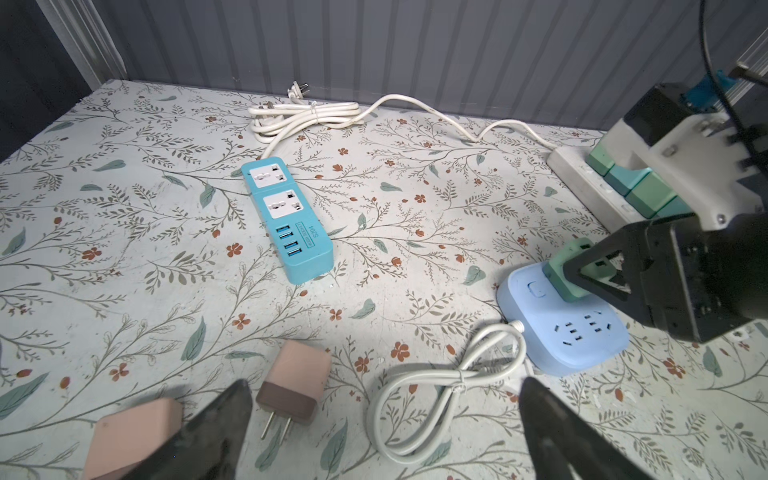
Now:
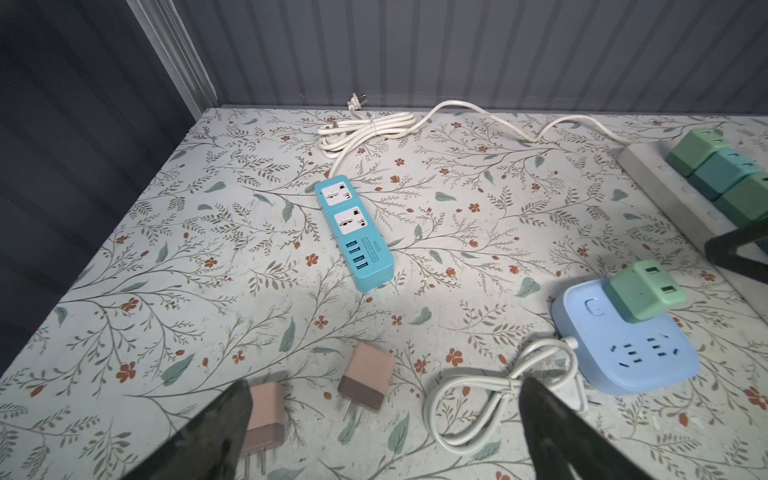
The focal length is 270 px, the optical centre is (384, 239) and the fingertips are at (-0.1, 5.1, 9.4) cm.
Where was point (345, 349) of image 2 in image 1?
[270, 351]
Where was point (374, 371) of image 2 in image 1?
[306, 375]
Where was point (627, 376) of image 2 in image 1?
[571, 354]
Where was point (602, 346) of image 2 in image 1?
[546, 326]
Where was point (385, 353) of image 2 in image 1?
[320, 352]
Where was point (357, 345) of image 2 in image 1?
[284, 345]
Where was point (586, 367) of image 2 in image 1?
[533, 350]
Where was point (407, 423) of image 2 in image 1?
[345, 432]
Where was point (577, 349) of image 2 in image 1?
[524, 332]
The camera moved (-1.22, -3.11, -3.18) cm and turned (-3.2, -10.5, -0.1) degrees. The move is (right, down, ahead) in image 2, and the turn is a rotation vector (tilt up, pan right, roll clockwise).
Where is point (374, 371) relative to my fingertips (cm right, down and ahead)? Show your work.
Match in image 1: (306, 375)
Lens distortion: small
Without the rotation = (306, 375) rotated by (3.2, 10.5, 0.1) degrees = (359, 352)
Parallax in y = 352 - 371 = -19 px
Pixels from centre = 352 - 239 = 113 px
Depth = (focal length * move down - pixels from centre * move ahead) / parallax = (270 * (-3.11) - 113 * (-3.18)) / (-19) = (-839.7 - (-359.34)) / (-19) = -480.36 / (-19) = 25.3 cm
Right of the camera ~ -0.9 cm
Down from the camera ~ 11.6 cm
From the fingertips = (right, down, depth) - fingertips = (-0.9, 11.6, 25.3) - (-0.1, 5.1, 9.4) = (-0.8, 6.5, 15.9) cm
Between the fingers? no
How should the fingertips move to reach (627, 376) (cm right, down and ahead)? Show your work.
Match in image 1: (571, 354)
Lens distortion: small
Without the rotation = (571, 354) rotated by (3.2, 10.5, 0.1) degrees = (649, 354)
Parallax in x = 649 - 627 = 22 px
Pixels from centre = 649 - 384 = 265 px
Depth = (focal length * move right - pixels from centre * move ahead) / parallax = (270 * (-1.22) - 265 * (-3.18)) / 22 = (-329.4 - (-842.7)) / 22 = 513.3 / 22 = 23.3 cm
Right of the camera ~ 21.1 cm
Down from the camera ~ 11.1 cm
From the fingertips = (right, down, depth) - fingertips = (21.1, 11.1, 23.3) - (-0.1, 5.1, 9.4) = (21.2, 6.0, 13.9) cm
Between the fingers? no
